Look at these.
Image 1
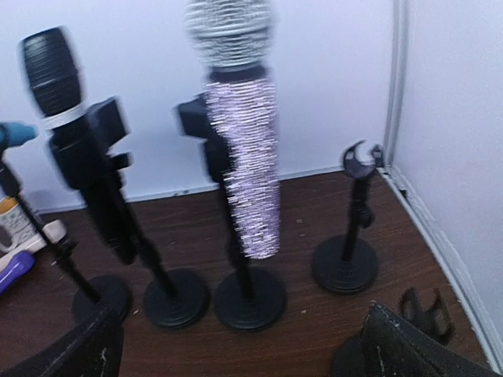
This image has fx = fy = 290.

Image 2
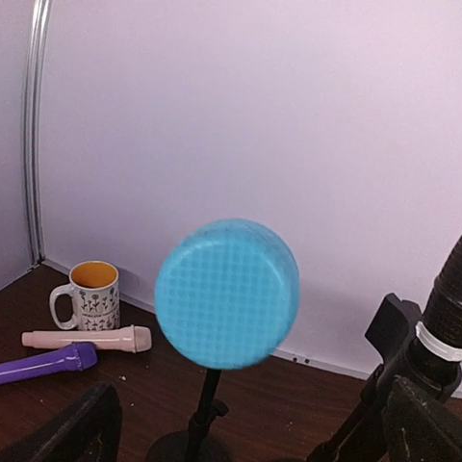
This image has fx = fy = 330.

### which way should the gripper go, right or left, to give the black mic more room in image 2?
left

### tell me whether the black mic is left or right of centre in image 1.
left

